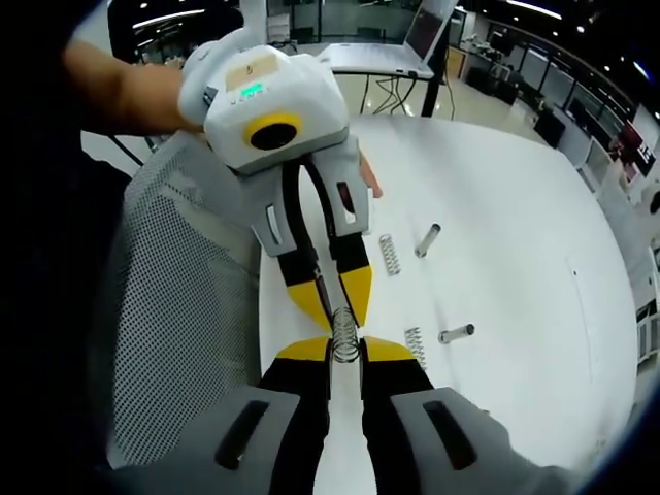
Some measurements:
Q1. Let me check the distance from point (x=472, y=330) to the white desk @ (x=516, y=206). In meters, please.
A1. 0.326m

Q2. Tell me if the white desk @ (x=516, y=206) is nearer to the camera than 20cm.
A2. no

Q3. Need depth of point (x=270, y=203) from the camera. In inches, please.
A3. 5.4in

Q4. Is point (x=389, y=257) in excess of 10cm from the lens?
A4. yes

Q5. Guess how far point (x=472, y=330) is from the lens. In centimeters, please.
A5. 16.9cm

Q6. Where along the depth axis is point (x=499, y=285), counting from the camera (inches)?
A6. 9.8in

